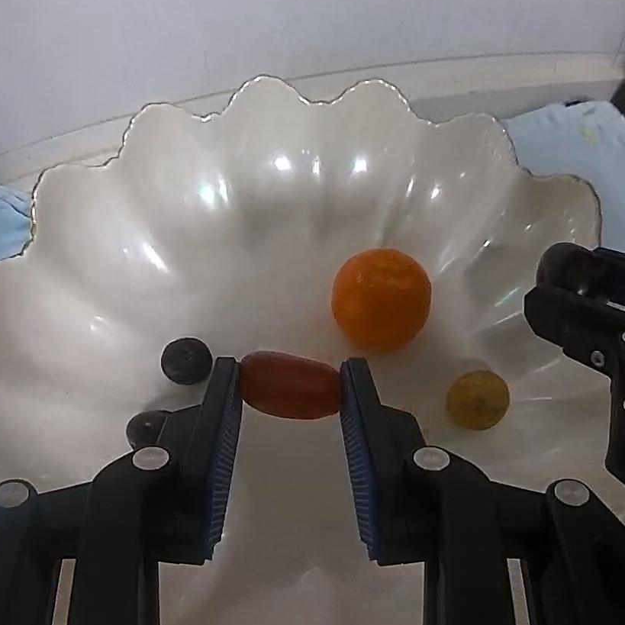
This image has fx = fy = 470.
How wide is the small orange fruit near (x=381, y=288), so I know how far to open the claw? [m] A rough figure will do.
~0.04 metres
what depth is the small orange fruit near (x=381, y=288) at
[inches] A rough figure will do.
~8 inches
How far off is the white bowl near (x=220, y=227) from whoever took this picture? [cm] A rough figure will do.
~24 centimetres
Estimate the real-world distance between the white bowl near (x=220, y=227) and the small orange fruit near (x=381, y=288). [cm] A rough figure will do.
~9 centimetres
